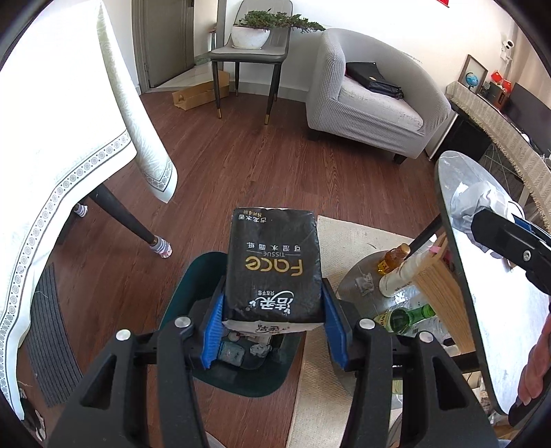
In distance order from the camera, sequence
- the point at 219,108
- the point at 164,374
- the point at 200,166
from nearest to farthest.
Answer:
the point at 164,374 < the point at 200,166 < the point at 219,108

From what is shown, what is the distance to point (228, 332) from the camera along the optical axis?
1.744 ft

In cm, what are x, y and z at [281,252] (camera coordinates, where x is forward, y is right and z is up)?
(11.5, 0.4, -1.3)

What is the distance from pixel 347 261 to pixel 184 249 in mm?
566

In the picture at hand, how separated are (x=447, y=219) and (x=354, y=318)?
17.0 cm

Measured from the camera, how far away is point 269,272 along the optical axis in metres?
0.107

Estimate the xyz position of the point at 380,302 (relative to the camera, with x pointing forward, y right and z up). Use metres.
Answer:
(0.498, 0.288, -0.202)

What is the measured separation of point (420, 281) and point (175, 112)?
5.096 ft

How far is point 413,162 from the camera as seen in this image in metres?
1.170

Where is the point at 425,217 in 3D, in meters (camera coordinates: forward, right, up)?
(0.896, 0.788, 0.055)

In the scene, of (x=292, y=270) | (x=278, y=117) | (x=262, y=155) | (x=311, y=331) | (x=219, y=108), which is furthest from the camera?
(x=278, y=117)

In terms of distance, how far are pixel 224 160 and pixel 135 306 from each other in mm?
720

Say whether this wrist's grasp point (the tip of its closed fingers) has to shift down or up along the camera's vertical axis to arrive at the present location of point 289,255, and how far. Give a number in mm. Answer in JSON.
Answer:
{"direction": "up", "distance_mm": 20}

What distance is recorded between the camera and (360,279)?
1.746ft

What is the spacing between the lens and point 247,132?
42.48 inches

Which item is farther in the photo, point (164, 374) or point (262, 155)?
point (262, 155)

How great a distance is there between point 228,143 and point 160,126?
20.72 inches

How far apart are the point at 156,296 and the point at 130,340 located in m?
0.619

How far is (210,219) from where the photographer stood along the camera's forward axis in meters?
0.745

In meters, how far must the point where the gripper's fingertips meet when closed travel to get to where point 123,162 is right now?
0.292

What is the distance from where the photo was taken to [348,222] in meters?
0.810

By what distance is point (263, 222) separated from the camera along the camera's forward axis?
0.126 meters

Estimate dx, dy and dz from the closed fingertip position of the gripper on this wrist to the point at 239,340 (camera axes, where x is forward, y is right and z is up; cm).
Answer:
(39.5, -9.6, -27.6)

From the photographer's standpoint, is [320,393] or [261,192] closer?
[320,393]

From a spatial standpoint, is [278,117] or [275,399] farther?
[278,117]

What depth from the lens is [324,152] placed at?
1.047 meters

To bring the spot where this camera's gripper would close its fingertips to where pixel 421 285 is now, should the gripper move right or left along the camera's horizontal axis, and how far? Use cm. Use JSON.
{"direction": "right", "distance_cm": 25.4}
